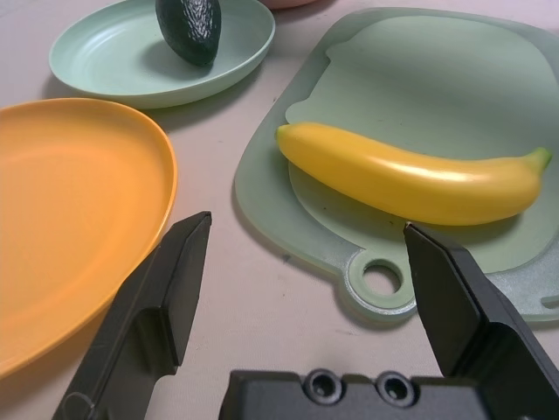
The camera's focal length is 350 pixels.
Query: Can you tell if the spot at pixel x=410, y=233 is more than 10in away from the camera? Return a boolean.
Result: False
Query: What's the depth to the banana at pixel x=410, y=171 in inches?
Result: 6.8in.
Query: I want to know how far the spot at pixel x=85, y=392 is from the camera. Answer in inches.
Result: 2.4in.
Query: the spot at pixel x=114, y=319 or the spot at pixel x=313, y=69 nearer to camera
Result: The spot at pixel x=114, y=319.
